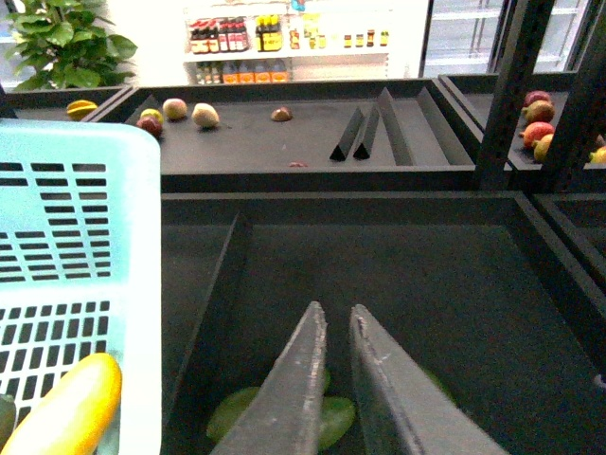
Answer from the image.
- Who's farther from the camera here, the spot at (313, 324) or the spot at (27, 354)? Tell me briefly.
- Farther: the spot at (27, 354)
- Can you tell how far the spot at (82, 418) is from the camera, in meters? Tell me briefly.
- Depth: 0.271 m.
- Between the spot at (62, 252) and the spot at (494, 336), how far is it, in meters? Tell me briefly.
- Looks like 0.583 m.
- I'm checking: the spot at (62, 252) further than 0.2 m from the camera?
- Yep.
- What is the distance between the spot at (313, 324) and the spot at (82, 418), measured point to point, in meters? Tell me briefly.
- About 0.272 m, straight-line.
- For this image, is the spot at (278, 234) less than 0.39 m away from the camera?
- Nope.
